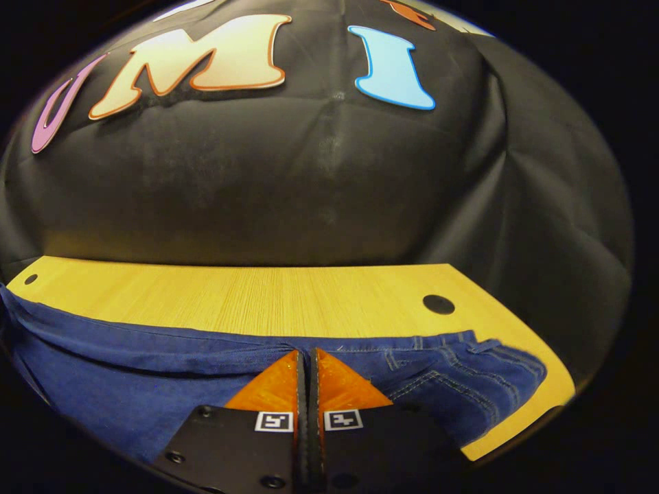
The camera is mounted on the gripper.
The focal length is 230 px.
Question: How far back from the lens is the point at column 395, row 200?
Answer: around 38.1 cm

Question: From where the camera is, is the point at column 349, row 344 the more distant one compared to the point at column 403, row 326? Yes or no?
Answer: no

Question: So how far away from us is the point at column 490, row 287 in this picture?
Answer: around 57.1 cm

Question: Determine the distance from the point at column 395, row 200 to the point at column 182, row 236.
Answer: around 36.8 cm

